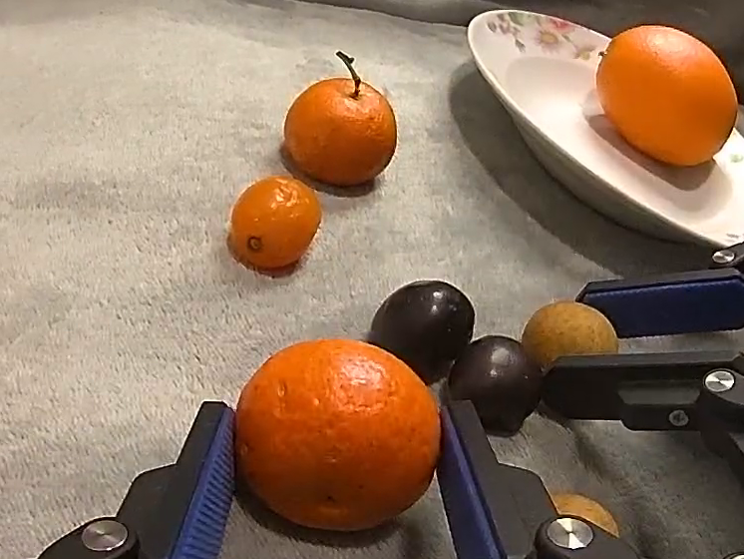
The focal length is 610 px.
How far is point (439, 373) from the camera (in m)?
0.150
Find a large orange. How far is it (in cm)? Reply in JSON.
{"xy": [335, 418], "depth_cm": 10.3}
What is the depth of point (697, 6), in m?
0.357
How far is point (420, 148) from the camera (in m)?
0.228
